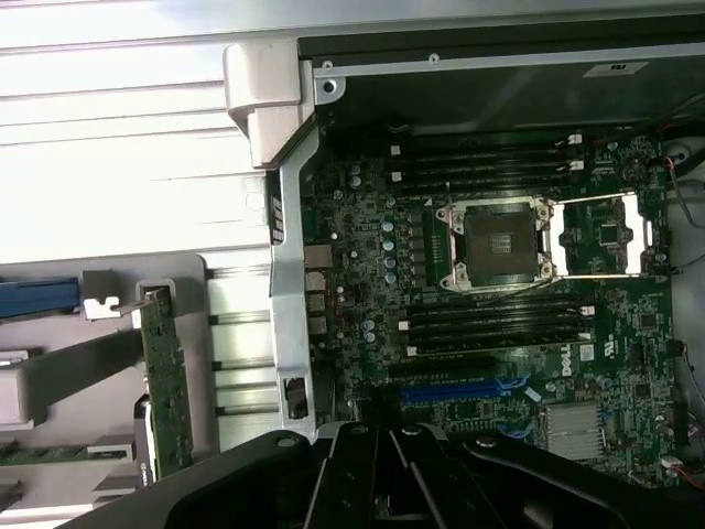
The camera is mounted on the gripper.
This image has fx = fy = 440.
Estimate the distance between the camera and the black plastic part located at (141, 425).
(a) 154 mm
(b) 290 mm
(b)
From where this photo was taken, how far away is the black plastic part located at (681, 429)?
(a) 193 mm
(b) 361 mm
(b)
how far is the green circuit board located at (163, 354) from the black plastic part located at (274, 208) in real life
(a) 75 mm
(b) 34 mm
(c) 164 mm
(c)
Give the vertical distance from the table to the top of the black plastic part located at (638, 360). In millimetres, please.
15 mm.
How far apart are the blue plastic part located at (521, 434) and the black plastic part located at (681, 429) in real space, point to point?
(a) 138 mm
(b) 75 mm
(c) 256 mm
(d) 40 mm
(a)
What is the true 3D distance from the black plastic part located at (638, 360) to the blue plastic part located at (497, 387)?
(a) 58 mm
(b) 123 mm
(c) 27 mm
(b)
